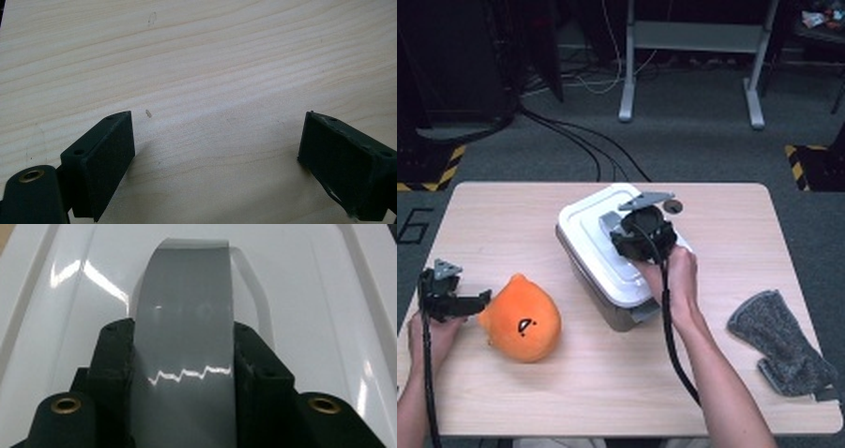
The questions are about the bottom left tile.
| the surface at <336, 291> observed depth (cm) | 15 |
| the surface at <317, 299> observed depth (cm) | 15 |
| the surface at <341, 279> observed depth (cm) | 16 |
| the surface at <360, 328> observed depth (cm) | 14 |
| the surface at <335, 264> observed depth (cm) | 16 |
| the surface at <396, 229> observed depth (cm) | 154 |
